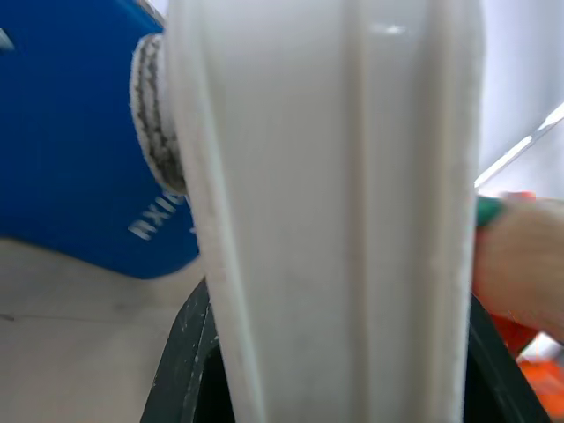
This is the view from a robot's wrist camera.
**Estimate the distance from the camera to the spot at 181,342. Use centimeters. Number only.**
6.5

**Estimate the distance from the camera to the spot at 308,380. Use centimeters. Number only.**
6.1

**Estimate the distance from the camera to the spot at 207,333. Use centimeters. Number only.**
6.5

